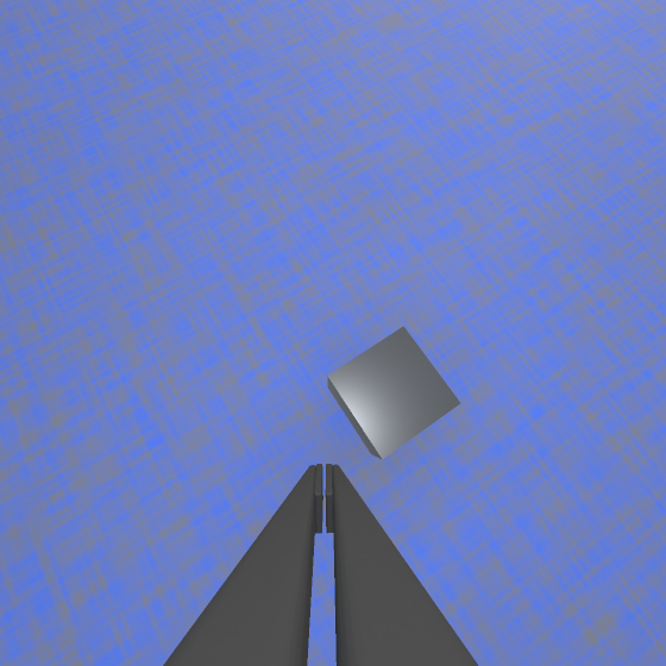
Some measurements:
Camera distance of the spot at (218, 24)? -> About 0.180 m.
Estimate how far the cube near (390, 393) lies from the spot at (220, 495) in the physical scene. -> 0.068 m
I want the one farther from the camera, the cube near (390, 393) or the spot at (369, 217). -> The spot at (369, 217) lies farther out.
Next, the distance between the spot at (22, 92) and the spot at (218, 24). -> I get 0.098 m.
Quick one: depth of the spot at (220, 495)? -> It's 0.120 m away.
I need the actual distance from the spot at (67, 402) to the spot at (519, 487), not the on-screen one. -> About 0.160 m apart.
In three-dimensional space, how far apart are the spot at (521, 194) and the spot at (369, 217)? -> About 0.067 m, straight-line.
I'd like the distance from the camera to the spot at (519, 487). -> 0.122 m, roughly.
